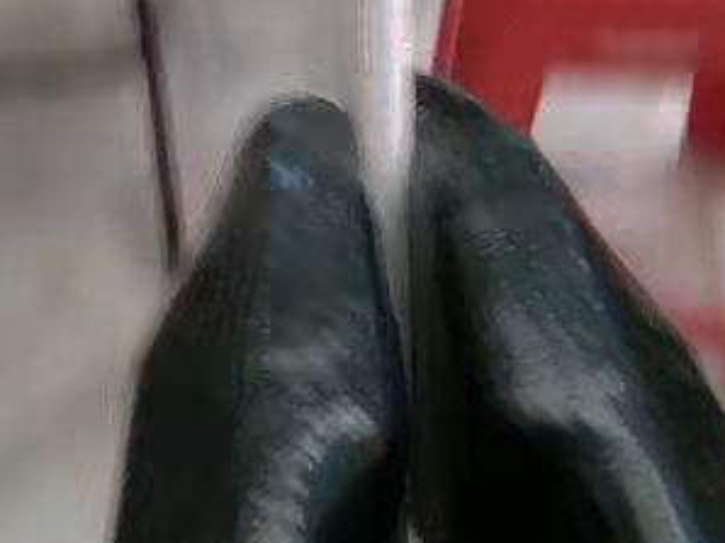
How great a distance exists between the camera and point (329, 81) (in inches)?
3.30

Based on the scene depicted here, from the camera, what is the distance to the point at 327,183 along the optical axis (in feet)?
0.24

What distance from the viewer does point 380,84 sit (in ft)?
0.26

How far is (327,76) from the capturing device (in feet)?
0.27

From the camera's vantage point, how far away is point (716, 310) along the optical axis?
1088 millimetres

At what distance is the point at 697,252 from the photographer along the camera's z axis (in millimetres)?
1135

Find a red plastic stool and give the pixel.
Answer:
(679,20)
